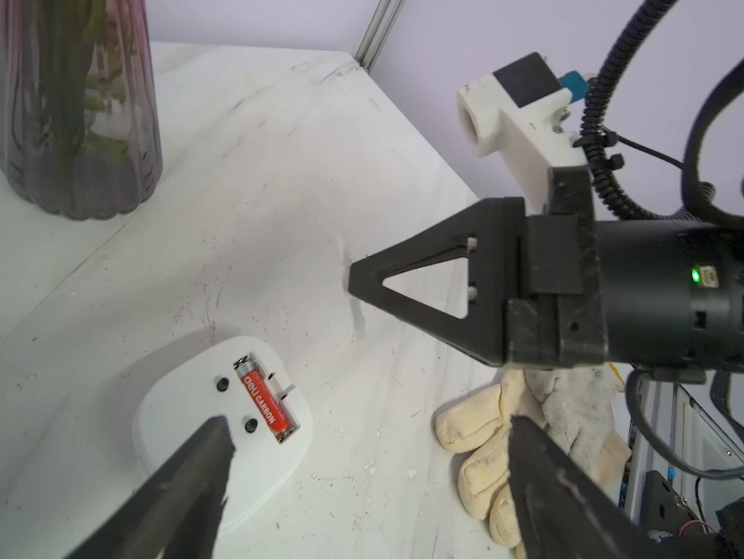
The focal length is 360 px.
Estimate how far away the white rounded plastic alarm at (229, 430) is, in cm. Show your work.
Physical size ≈ 9.2 cm
Opposite edges: (169, 372), (283, 483)
Size in pixels = √((283 - 169)² + (483 - 372)²) = 159 px
Depth = focal length · physical size / size in pixels = 360 · 9.2 / 159 = 20.8 cm
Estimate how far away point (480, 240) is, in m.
0.16
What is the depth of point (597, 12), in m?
0.51
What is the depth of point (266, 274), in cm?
33.3
